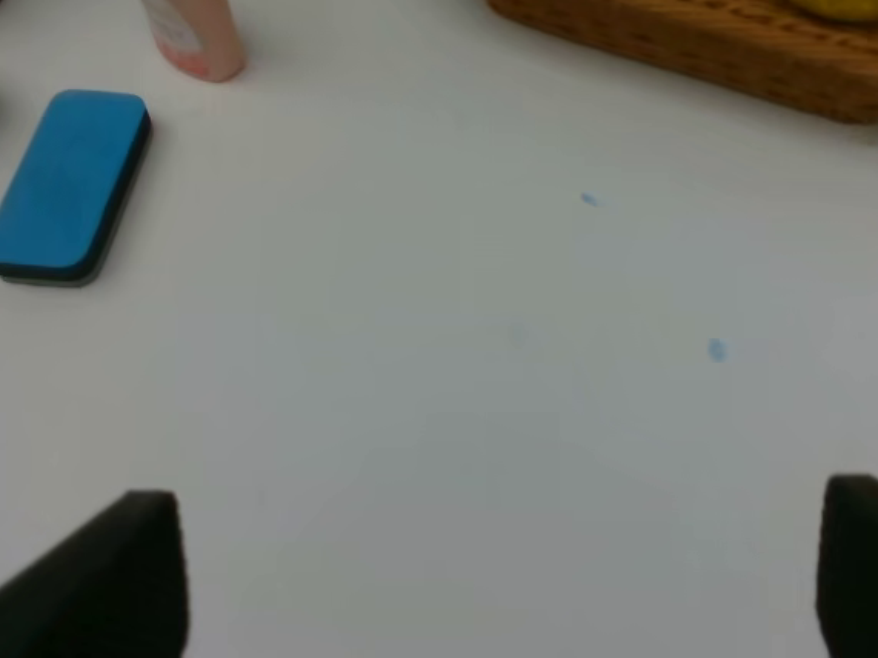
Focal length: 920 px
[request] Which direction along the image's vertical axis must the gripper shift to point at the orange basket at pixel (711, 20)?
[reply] Looks like up.
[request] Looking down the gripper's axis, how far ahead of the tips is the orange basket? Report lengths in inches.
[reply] It's 14.3 inches.
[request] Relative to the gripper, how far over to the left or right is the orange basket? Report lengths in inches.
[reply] Probably 4.3 inches right.
